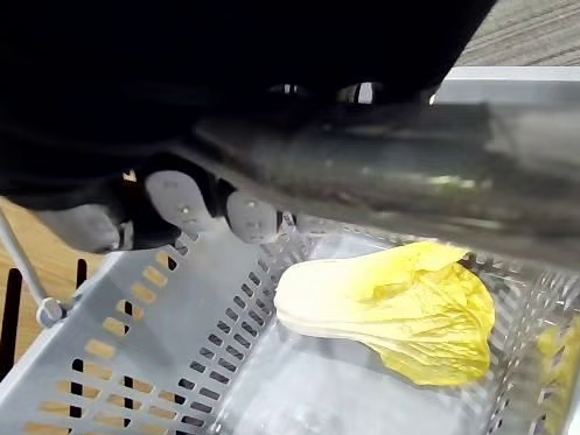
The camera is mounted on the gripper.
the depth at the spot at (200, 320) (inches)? 11.3 in from the camera.
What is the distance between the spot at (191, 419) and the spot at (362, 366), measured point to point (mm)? About 157 mm.
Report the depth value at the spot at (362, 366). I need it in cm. 30.1 cm or so.
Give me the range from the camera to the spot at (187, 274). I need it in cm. 26.5 cm or so.
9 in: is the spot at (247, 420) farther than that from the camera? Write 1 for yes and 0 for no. 1
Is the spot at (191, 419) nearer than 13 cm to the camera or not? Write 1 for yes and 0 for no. 0
